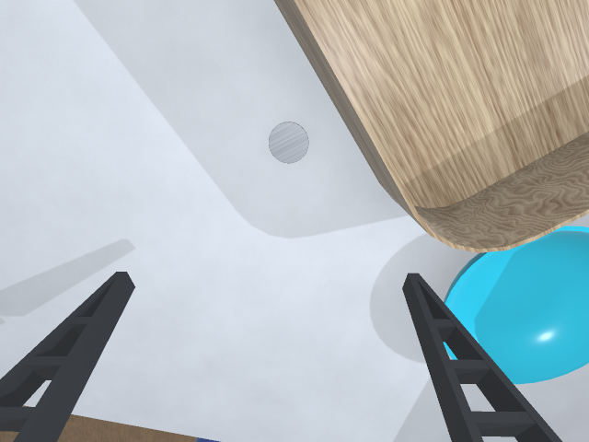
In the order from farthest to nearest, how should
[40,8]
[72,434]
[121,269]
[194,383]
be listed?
[72,434] → [194,383] → [121,269] → [40,8]

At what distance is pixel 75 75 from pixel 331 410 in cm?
31.8

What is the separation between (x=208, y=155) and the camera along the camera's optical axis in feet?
0.610

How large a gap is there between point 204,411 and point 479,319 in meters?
0.249

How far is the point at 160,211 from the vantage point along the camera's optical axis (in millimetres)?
200

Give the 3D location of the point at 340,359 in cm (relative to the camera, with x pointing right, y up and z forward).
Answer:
(3.9, -11.6, 24.5)

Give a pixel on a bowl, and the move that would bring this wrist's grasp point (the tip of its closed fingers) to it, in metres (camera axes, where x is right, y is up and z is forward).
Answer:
(528,305), offset (0.183, -0.042, 0.118)

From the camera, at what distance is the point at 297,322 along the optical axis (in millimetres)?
232

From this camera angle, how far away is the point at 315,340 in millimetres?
238

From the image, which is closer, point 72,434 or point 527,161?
point 527,161

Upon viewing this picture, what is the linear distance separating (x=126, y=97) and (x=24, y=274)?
161 mm

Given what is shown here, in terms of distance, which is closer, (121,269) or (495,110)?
(495,110)

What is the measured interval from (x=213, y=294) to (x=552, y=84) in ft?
0.831

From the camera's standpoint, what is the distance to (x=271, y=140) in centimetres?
18.0

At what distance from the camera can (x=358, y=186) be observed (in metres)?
0.191

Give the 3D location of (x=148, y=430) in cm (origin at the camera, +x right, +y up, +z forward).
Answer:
(-82.7, -118.8, 166.2)

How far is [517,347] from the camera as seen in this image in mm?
223

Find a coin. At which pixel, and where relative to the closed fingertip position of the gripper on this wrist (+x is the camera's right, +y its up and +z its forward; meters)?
(288,142), offset (0.005, 0.069, 0.080)

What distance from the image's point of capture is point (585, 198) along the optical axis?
0.443ft
